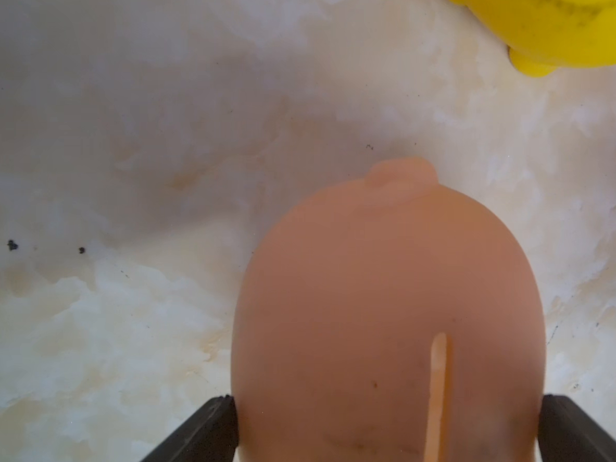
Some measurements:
| distance camera to the surface at [400, 143] | 16.3 cm |
| measured depth of the surface at [62, 201] | 17.3 cm |
| the surface at [321, 86] depth (from camera) | 16.1 cm |
| farther target (the surface at [233, 191], the surface at [425, 452]) | the surface at [233, 191] |
| depth of the surface at [134, 255] | 17.6 cm |
| the surface at [557, 76] z distance from camera | 15.5 cm |
| true distance the surface at [425, 452] to the surface at [557, 76] | 17.7 cm |
| the surface at [400, 143] → the surface at [233, 191] length | 8.1 cm |
